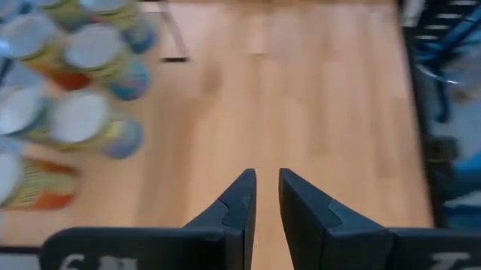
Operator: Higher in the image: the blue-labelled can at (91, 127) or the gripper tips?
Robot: In the image, the blue-labelled can at (91, 127) appears higher than the gripper tips.
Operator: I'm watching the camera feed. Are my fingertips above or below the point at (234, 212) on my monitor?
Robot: The fingertips appear above the point at (234, 212) in the photo.
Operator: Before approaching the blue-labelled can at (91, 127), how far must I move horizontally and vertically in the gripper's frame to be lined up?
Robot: You'd move 0.186m to the left and 0.029m down.
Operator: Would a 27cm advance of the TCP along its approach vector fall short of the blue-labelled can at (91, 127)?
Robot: nope
